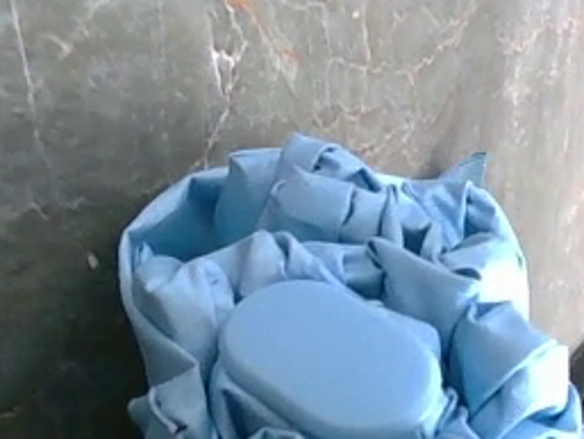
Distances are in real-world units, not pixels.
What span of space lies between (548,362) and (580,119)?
1.247 feet

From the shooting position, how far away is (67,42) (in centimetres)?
10.9

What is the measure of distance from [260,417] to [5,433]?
44 millimetres

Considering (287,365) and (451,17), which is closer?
(287,365)

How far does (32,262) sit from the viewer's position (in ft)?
0.356

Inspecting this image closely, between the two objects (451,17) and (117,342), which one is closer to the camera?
(117,342)

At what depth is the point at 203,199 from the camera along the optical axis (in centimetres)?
11.0

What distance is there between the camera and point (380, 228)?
9.8cm

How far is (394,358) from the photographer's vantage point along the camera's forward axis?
0.080 m

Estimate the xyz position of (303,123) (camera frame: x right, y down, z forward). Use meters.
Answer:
(0.002, -0.017, 0.167)

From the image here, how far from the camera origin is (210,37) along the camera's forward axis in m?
0.136

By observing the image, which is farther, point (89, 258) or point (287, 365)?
point (89, 258)

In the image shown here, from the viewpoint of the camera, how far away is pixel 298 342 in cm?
8.1

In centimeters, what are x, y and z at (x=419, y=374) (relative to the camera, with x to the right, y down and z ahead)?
(1.1, 1.4, 7.9)

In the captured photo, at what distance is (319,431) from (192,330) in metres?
0.016

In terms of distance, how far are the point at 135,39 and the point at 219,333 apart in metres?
0.053

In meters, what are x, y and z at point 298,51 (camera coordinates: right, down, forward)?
(0.002, -0.029, 0.162)

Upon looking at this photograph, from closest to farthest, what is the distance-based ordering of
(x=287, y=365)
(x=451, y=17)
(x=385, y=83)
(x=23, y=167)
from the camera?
(x=287, y=365), (x=23, y=167), (x=385, y=83), (x=451, y=17)

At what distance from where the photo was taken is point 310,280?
8.6 centimetres

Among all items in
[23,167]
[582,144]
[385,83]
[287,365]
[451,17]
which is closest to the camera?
[287,365]

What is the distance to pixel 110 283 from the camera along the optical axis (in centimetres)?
12.2

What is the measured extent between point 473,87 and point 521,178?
0.088m

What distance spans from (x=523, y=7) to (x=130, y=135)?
21.5 centimetres
